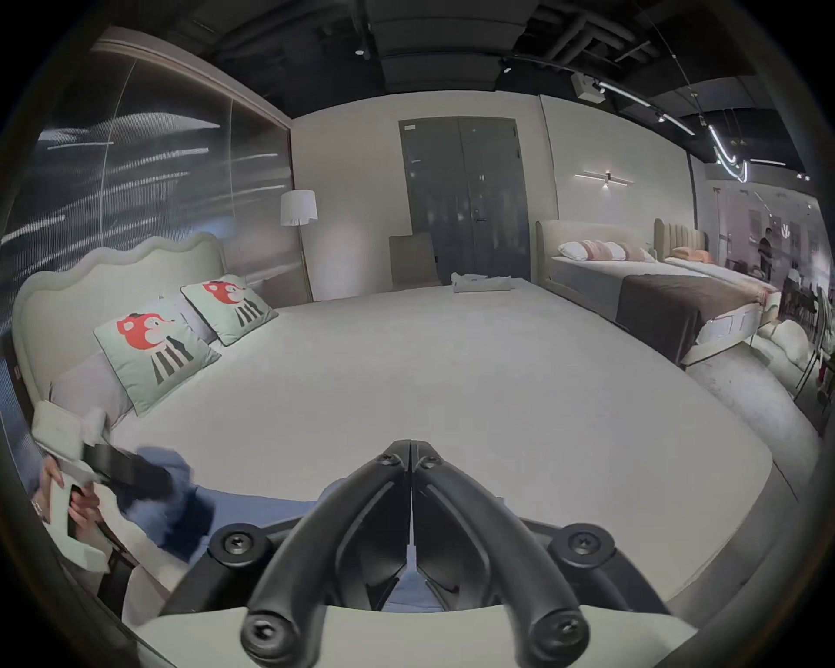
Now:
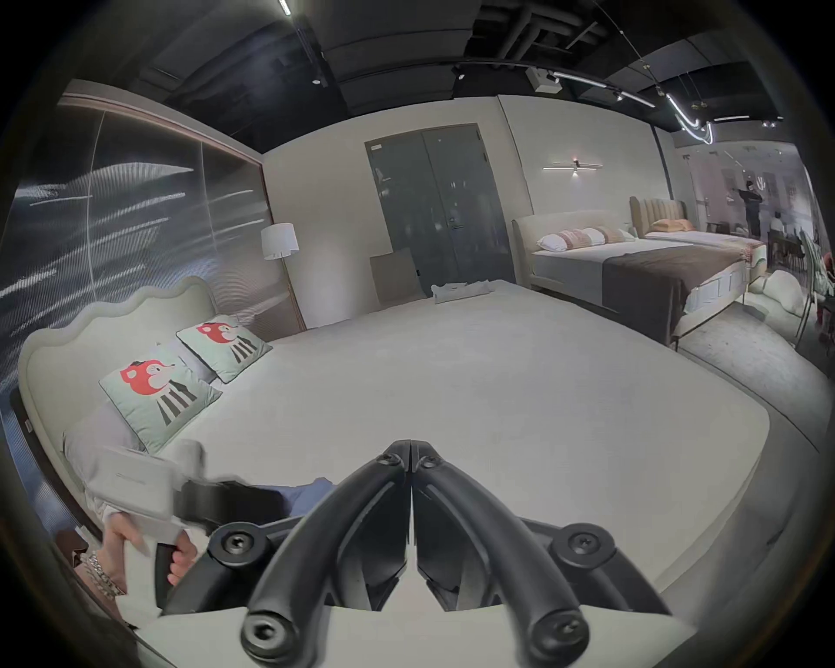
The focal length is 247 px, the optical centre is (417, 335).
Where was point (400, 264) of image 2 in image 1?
[418, 248]
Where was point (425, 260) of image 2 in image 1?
[443, 248]
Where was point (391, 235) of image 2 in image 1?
[413, 218]
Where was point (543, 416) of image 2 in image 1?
[569, 426]
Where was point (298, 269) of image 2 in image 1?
[314, 240]
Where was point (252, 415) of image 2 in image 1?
[250, 383]
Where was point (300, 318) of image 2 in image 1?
[309, 288]
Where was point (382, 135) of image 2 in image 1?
[417, 116]
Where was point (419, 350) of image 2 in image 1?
[437, 338]
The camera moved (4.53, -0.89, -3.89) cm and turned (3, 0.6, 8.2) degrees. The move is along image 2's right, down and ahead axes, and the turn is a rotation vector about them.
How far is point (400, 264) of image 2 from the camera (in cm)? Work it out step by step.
Match in image 1: (418, 248)
Lens distortion: small
Corrected for the turn = (418, 248) rotated by (-3, -0.6, -8.2) degrees = (404, 263)
Shift in x = 404 - 400 = 4 px, too small to triangulate
Estimated depth: about 207.1 cm
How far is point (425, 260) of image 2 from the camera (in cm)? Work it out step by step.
Match in image 1: (443, 248)
Lens distortion: small
Corrected for the turn = (443, 248) rotated by (-3, -0.6, -8.2) degrees = (428, 260)
Shift in x = 428 - 425 = 3 px, too small to triangulate
Estimated depth: about 291.7 cm
